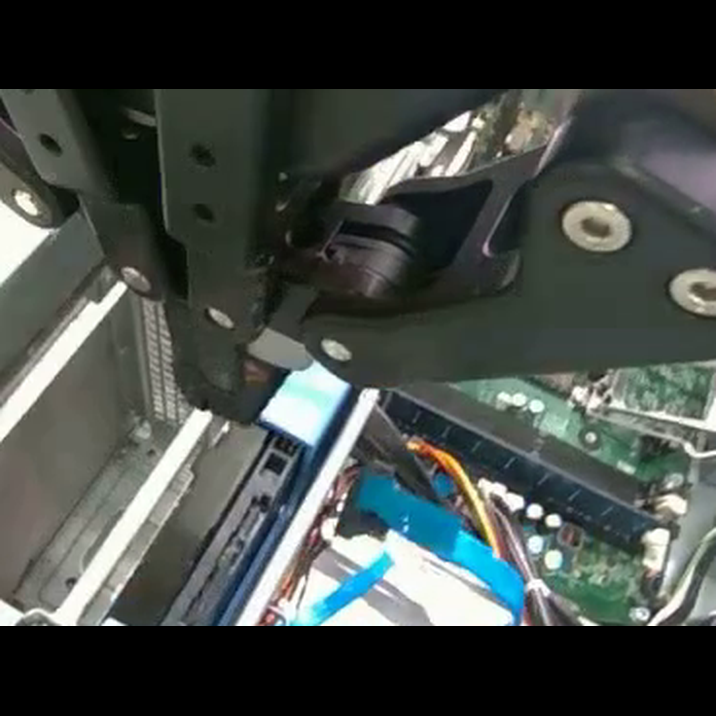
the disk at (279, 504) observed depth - 21 centimetres.
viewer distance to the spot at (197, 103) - 8 centimetres.
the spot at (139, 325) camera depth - 29 centimetres.
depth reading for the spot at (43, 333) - 20 centimetres.
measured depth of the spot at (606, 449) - 40 centimetres.
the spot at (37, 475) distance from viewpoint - 27 centimetres.
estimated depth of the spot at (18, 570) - 30 centimetres.
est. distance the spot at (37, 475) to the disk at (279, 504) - 11 centimetres.
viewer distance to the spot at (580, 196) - 7 centimetres.
